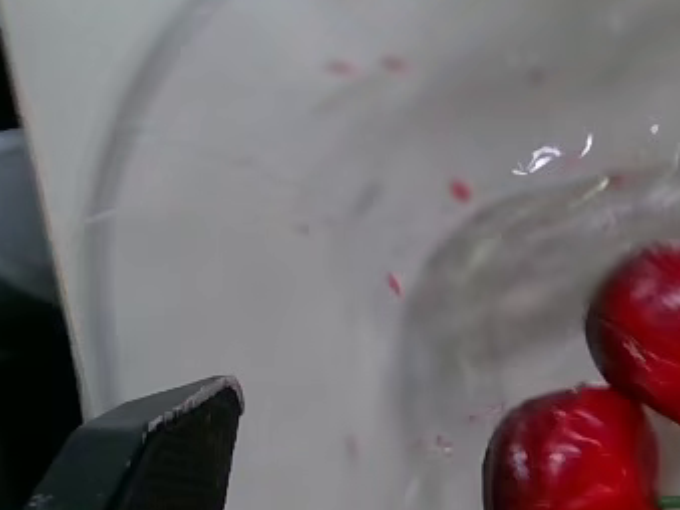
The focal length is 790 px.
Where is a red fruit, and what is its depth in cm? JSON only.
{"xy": [572, 460], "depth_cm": 12.5}
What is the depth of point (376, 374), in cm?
16.2
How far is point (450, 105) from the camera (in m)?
0.162
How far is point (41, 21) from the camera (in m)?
0.197
